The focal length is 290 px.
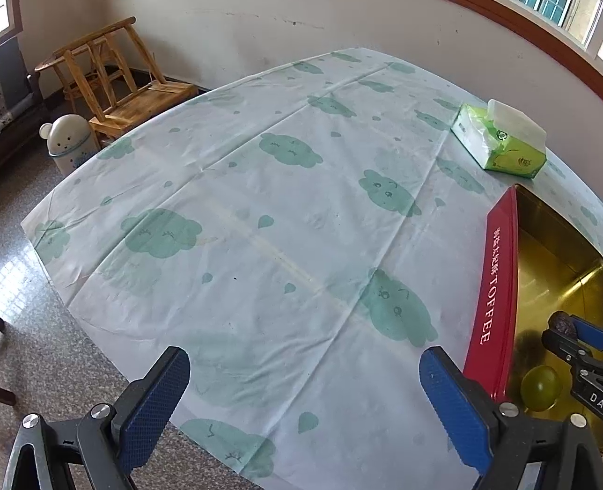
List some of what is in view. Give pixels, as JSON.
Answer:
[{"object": "brown fruit", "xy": [562, 324]}, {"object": "green fruit", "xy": [541, 387]}, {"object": "small bin", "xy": [69, 142]}]

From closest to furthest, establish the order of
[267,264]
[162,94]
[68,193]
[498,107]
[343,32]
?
[267,264], [68,193], [498,107], [343,32], [162,94]

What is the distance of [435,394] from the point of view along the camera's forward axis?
0.284 ft

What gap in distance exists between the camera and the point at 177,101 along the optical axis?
0.99 metres

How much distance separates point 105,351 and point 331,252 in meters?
0.18

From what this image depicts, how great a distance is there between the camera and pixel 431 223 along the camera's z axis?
244mm

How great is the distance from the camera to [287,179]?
0.25 meters

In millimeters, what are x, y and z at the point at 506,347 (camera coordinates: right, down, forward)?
(122, 58, 131)

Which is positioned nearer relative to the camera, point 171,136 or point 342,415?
point 342,415

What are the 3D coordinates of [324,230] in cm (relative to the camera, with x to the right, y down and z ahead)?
(1.8, -1.2, 22.3)

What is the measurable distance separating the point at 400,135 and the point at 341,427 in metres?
0.32

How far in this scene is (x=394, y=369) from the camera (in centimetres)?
16.5

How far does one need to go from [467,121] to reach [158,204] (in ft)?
1.29

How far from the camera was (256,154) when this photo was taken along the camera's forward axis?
269 millimetres

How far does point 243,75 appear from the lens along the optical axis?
1148mm

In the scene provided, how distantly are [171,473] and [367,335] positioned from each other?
2.361 feet

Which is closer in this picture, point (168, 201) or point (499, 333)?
point (499, 333)

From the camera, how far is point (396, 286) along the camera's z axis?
0.20 meters
